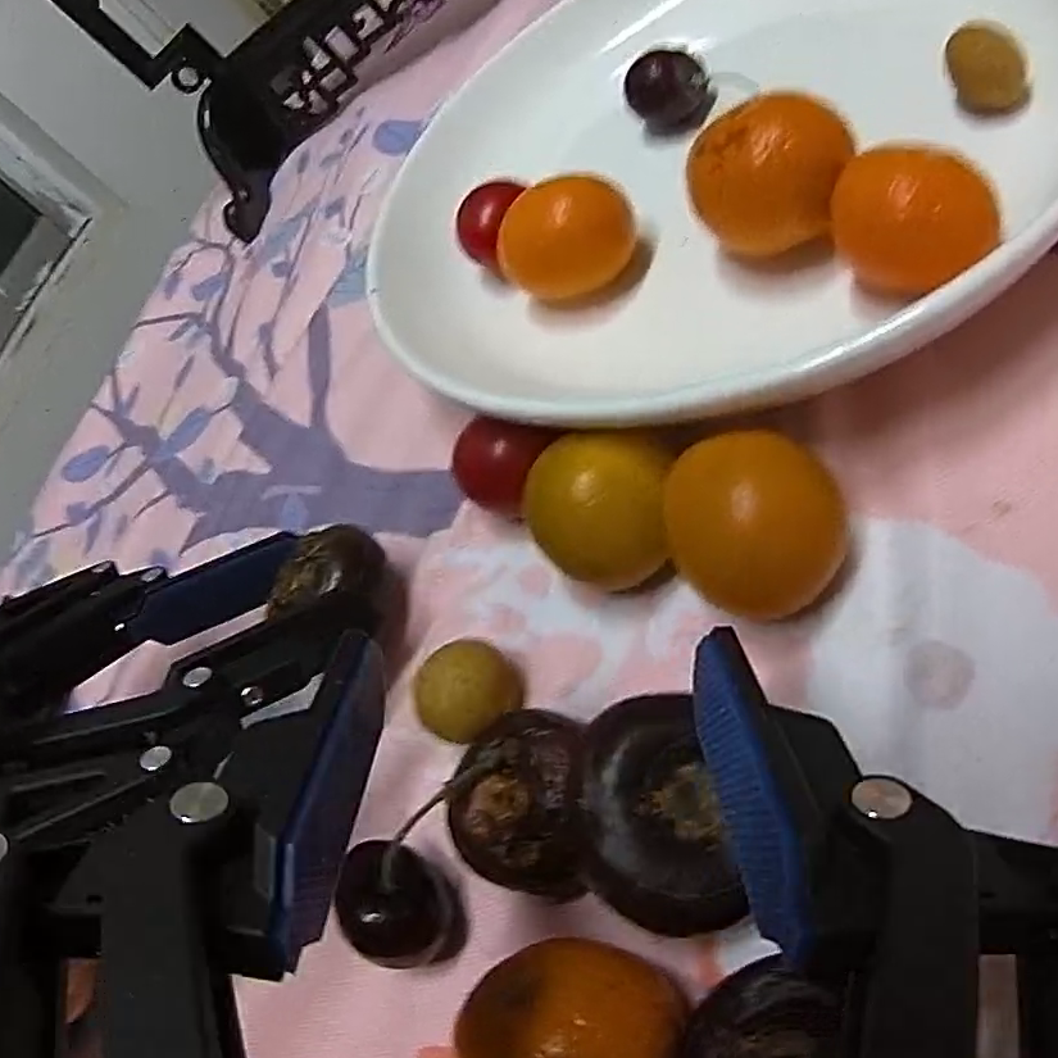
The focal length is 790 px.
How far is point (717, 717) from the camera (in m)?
0.10
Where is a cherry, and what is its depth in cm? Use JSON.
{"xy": [396, 903], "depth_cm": 14.5}
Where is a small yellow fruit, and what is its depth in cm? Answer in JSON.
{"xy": [467, 694], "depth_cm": 17.1}
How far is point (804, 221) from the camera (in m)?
0.17
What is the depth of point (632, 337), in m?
0.21
